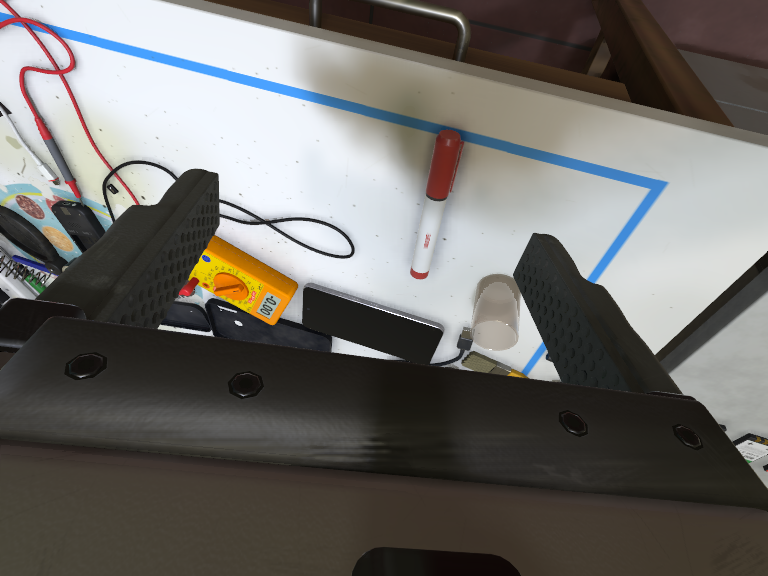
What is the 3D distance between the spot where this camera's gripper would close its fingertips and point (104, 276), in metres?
0.088

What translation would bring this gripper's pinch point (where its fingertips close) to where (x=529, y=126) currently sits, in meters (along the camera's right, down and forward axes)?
(0.099, -0.086, 0.128)

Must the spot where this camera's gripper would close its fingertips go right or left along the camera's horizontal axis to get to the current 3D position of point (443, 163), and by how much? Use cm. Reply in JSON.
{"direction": "right", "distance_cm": 4.4}

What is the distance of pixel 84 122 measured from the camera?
0.374 meters

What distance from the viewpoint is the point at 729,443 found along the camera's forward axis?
0.070 metres

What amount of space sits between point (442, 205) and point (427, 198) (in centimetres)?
1.3

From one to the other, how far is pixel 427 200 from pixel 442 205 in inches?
0.48

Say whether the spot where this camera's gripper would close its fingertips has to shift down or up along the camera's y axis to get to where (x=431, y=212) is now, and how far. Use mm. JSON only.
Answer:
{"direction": "up", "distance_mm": 37}

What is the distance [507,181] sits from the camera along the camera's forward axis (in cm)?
31.0

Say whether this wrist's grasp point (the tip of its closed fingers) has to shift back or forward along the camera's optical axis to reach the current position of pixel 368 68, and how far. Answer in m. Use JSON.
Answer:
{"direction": "forward", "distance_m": 0.129}

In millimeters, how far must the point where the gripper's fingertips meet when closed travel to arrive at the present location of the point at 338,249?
257

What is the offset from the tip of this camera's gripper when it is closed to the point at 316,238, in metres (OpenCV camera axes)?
(-0.063, -0.026, 0.250)

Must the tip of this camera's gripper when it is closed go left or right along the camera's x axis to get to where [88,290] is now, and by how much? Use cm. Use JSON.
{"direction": "left", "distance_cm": 5.7}

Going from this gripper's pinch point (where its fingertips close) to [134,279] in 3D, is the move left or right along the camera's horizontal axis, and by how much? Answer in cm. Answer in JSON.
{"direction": "left", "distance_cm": 5.2}

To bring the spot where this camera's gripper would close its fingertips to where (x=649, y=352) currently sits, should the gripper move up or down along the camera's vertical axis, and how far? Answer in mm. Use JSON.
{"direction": "down", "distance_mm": 38}

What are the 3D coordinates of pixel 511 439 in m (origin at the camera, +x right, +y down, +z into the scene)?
(0.019, 0.022, 0.061)

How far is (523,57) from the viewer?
90.8cm

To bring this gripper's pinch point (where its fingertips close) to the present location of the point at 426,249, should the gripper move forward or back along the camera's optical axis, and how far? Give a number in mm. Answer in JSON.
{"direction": "forward", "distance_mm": 203}

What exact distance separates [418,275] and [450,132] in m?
0.131

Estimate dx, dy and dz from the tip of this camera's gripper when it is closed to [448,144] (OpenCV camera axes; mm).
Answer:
(46, -76, 133)
